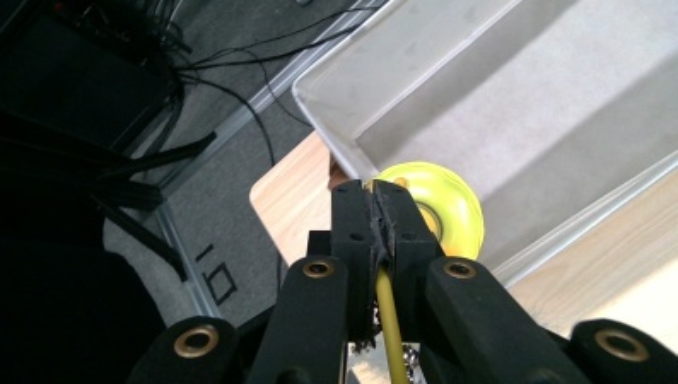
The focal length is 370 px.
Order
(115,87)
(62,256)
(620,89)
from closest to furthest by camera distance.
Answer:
(620,89)
(62,256)
(115,87)

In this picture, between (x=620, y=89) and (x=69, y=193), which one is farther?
(x=69, y=193)

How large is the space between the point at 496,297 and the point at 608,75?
0.506 m

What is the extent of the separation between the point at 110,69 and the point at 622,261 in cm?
155.0

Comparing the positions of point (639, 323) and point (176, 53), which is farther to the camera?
point (176, 53)

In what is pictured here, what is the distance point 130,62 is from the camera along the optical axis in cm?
136.1

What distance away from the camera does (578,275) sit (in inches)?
16.85

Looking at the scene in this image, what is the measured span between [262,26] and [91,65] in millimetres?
638

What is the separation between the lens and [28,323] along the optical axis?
947mm

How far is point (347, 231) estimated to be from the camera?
3.59 inches

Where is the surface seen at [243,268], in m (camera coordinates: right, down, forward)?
(-0.344, 0.276, 1.321)

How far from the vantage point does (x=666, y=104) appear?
0.417 m

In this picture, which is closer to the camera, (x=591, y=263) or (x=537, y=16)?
(x=591, y=263)

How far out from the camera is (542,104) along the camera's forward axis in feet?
1.535

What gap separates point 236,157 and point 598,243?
1.225 meters

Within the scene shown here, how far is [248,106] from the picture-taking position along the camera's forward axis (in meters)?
1.434

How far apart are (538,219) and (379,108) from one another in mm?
253

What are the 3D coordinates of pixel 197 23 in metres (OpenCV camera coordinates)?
(-0.633, -0.754, 1.629)

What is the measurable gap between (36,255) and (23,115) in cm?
46.1

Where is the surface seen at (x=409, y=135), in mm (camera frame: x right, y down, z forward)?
(98, -79, 523)

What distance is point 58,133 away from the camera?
1.198 m

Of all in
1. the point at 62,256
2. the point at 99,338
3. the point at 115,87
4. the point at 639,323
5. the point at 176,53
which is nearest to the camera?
the point at 639,323

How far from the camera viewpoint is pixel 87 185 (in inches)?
48.17
